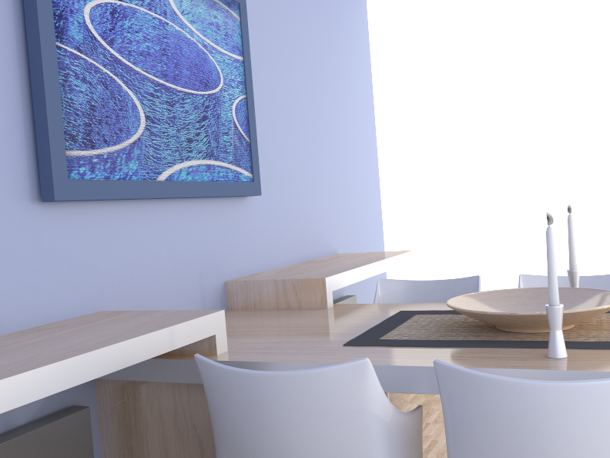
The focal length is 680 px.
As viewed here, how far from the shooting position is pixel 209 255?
9.13ft

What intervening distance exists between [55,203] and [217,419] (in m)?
0.87

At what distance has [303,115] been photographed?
371cm

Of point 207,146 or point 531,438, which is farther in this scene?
point 207,146

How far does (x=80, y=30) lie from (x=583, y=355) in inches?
66.1

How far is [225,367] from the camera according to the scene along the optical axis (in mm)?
1524

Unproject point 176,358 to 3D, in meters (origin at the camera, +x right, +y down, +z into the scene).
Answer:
(-0.37, 0.37, 1.94)

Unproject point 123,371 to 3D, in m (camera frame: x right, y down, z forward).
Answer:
(-0.54, 0.42, 2.01)

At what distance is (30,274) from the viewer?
192 cm

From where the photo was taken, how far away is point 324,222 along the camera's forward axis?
389 cm

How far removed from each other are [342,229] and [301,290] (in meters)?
1.45

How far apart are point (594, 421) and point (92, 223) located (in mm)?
1566

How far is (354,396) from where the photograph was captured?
1444 mm

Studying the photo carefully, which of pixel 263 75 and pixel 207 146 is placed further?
pixel 263 75

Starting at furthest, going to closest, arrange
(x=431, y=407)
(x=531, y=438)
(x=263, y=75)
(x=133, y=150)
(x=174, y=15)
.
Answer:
(x=431, y=407)
(x=263, y=75)
(x=174, y=15)
(x=133, y=150)
(x=531, y=438)

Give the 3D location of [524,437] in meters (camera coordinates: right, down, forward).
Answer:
(0.41, 0.39, 1.27)

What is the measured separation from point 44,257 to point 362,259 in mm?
1833

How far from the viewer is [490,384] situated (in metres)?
1.28

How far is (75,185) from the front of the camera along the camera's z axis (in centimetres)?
201

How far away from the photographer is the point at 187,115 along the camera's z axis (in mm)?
2573

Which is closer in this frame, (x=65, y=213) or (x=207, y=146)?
(x=65, y=213)

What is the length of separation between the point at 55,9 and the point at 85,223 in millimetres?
643

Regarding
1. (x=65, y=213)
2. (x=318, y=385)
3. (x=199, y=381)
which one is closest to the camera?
(x=318, y=385)
